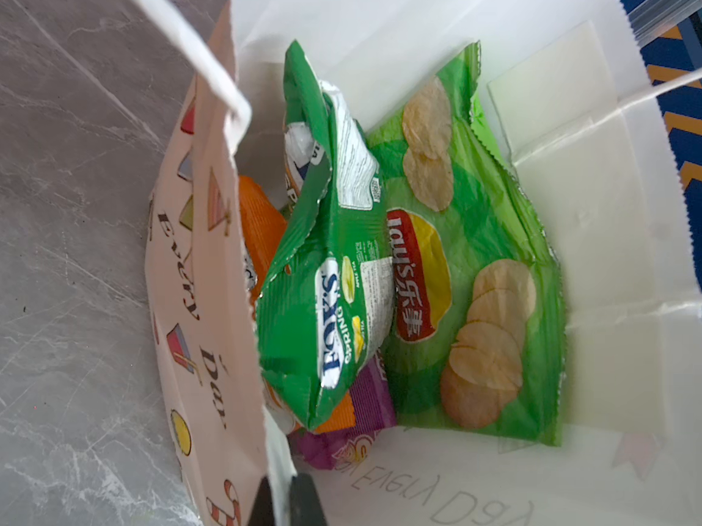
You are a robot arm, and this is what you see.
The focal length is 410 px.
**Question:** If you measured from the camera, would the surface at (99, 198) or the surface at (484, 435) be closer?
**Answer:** The surface at (484, 435)

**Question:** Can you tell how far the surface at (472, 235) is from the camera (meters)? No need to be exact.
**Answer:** ~0.22 m

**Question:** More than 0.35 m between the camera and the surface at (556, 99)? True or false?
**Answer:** False

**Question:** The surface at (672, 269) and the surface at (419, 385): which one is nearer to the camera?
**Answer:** The surface at (672, 269)

